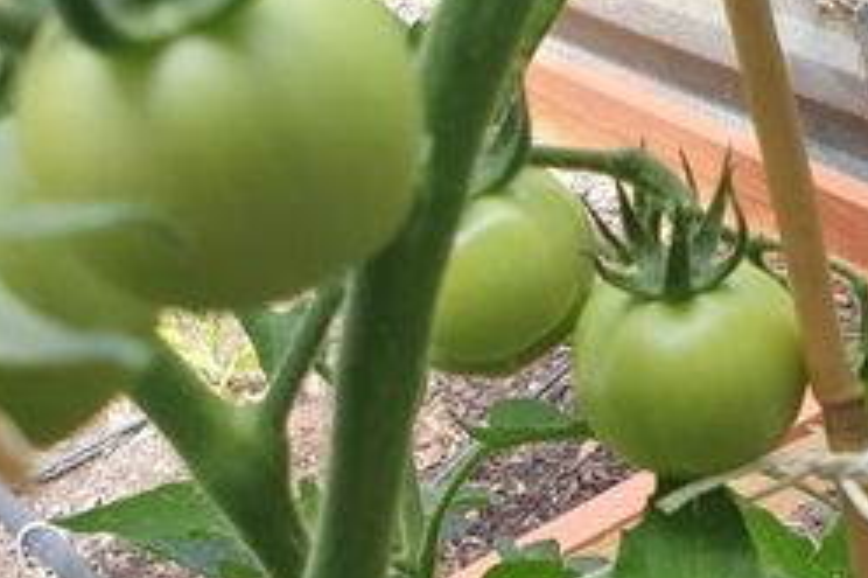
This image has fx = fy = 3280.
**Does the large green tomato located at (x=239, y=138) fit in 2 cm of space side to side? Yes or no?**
no

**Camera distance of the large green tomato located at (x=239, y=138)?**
44.7 cm

